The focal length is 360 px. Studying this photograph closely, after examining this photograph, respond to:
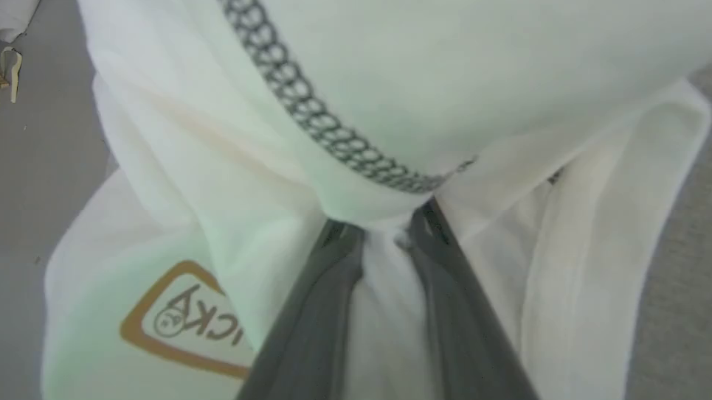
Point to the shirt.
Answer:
(420, 26)

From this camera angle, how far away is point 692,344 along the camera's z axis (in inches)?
3.21

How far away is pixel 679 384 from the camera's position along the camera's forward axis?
8.3 cm

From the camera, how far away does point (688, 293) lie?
0.082m

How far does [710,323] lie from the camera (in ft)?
0.260

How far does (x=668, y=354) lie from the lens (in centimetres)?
8.3
